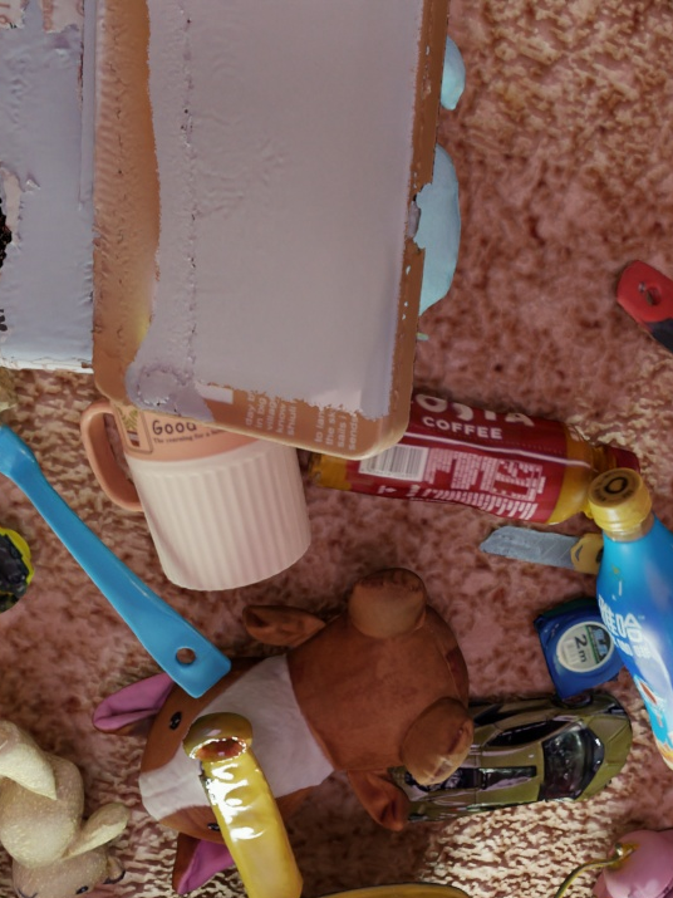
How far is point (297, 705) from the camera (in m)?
0.554
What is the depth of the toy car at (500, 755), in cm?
69.3
